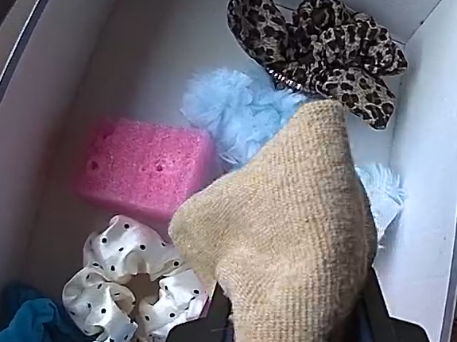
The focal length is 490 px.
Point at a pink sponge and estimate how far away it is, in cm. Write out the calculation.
Position in the image: (145, 164)
Opposite edges: (137, 218), (151, 123)
Apparent span = √((151 - 137)² + (218 - 123)²) = 96 px
Real span ≈ 5.0 cm
Depth = focal length · real span / apparent span = 490 · 5.0 / 96 = 25.5 cm
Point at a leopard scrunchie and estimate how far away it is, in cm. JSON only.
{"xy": [319, 45], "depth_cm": 27.6}
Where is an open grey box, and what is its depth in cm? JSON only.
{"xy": [455, 128], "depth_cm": 22.4}
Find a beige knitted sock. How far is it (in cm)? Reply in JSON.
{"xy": [284, 247], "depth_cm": 9.0}
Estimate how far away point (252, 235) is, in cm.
9.5
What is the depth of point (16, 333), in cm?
17.7
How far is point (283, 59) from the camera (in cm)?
27.4
